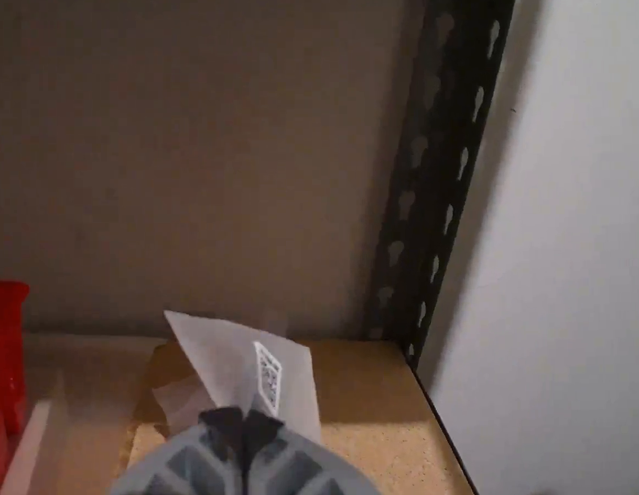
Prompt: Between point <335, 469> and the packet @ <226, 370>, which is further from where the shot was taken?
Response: packet @ <226, 370>

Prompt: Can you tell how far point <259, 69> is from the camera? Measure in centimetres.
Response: 33.2

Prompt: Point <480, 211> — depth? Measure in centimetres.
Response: 41.3

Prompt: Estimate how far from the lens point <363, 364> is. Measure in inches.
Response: 15.6

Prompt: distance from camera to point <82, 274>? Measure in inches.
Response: 14.6

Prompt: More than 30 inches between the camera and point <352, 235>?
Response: No

